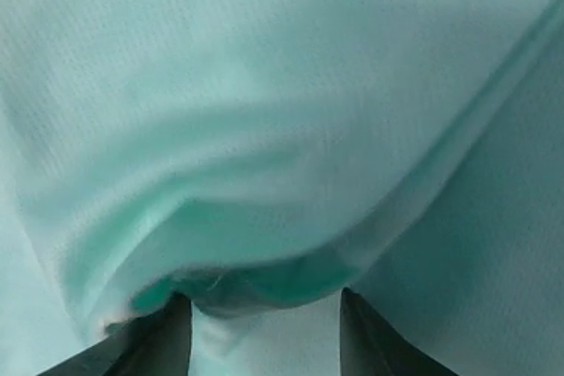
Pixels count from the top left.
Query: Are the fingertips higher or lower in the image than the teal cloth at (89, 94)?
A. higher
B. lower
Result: B.
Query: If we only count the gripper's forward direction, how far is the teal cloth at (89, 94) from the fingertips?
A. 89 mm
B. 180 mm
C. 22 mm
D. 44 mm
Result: C.
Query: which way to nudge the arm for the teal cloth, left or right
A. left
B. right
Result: A.
